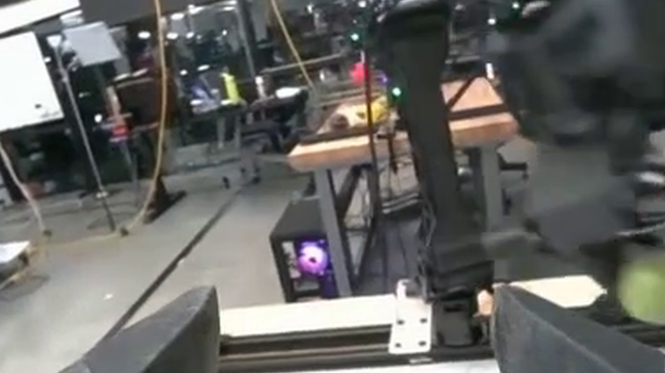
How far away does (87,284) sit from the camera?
361.8 centimetres

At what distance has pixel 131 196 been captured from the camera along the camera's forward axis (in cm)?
532.6

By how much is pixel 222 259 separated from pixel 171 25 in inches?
86.16

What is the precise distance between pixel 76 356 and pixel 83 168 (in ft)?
8.63

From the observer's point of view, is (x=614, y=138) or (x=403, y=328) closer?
(x=614, y=138)

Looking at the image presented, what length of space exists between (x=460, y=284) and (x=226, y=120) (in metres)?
4.55

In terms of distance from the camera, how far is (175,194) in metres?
5.42

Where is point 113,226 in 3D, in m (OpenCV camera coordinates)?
(-1.873, 0.338, 4.748)

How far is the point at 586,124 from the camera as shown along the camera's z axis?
0.34 m

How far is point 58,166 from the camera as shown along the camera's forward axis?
4.99m

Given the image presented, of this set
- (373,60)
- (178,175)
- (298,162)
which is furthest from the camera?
(178,175)

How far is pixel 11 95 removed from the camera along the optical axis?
453.1 centimetres

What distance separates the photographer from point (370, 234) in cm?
302.3

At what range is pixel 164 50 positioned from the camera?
4624 mm

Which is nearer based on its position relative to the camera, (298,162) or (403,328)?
(403,328)

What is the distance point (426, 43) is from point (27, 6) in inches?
207.49

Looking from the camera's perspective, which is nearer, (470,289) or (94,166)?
(470,289)

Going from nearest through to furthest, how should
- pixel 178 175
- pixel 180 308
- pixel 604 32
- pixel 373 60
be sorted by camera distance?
pixel 180 308 → pixel 604 32 → pixel 373 60 → pixel 178 175

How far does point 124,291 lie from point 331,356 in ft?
9.87

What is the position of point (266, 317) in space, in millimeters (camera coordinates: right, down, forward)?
(-103, 204, 870)

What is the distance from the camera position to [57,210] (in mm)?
5420

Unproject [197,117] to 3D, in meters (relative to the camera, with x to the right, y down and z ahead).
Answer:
(-1.089, -0.555, 4.566)

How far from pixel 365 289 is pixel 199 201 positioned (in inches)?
113.71
